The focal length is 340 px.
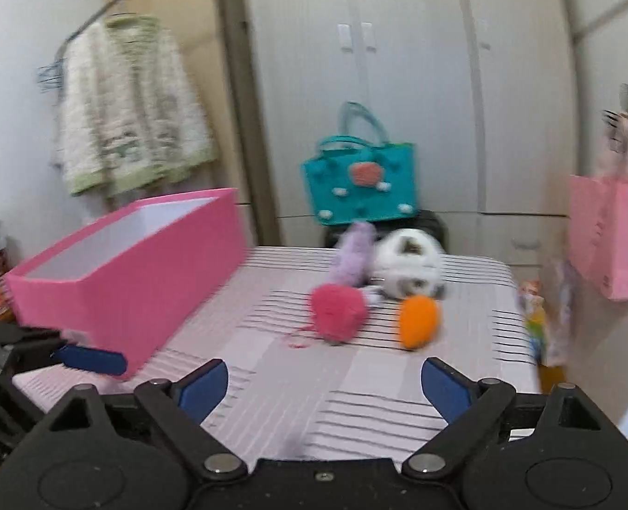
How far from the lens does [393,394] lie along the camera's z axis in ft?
0.785

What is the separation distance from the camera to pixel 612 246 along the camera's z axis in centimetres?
54.4

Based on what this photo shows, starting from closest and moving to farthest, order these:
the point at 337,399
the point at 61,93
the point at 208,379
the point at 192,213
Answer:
the point at 208,379
the point at 337,399
the point at 192,213
the point at 61,93

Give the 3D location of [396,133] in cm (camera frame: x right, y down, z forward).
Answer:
(25.6, -38.7, 102.6)

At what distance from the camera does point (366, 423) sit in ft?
0.711

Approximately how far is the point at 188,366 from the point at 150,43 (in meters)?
1.221

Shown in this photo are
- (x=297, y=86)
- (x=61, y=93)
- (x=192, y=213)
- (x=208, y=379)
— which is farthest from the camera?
(x=61, y=93)

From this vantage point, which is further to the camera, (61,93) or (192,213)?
(61,93)

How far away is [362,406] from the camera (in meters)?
0.232

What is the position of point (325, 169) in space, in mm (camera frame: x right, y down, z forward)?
(31, -237, 944)

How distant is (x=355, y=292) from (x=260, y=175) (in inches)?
46.56

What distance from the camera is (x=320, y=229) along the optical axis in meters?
1.219

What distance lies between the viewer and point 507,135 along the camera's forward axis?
918 millimetres

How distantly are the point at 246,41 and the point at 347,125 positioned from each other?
2.152 ft

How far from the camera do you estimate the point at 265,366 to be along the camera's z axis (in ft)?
0.945

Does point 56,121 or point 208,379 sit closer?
point 208,379

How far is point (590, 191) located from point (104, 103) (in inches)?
56.30

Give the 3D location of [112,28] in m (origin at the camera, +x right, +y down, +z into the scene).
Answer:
(-0.694, -0.803, 0.847)

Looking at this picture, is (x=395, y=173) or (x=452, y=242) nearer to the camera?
(x=395, y=173)

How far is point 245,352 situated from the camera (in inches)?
12.22

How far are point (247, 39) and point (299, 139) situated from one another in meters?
0.604

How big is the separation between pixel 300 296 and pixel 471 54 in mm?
948

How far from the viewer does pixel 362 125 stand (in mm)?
1039
